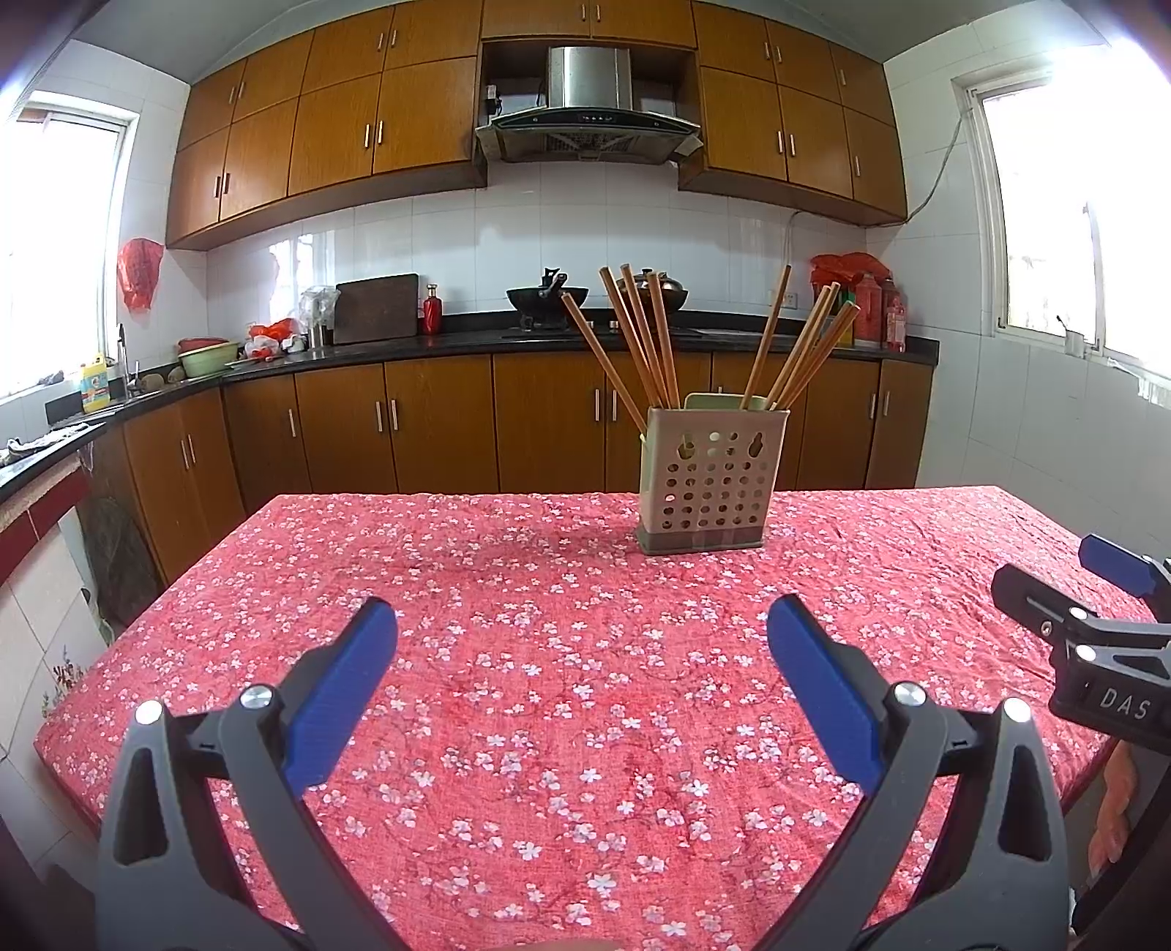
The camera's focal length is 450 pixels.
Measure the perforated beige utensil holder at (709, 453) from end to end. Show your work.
Actual size ≈ 15.0 cm
Edge pixels: (708, 550), (717, 394)
Size in pixels = √((717 - 708)² + (550 - 394)²) = 156 px
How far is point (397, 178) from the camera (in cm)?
135.9
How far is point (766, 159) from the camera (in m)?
1.371
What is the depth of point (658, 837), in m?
0.157
